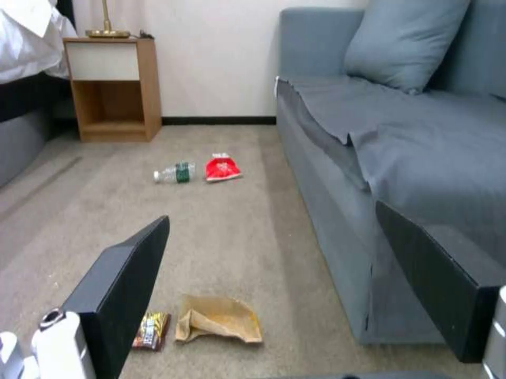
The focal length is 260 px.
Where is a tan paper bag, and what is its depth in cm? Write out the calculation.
Pixel: (204, 315)
Endpoints: (178, 318), (258, 319)
Span in pixels = sqrt((258 - 178)^2 + (319 - 318)^2) = 80 px
True span: about 16.4 cm
Depth = focal length * true span / span in pixels = 260 * 16.4 / 80 = 53.3 cm
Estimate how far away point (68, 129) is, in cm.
173.6
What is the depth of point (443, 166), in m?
0.394
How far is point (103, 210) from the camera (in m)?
0.946
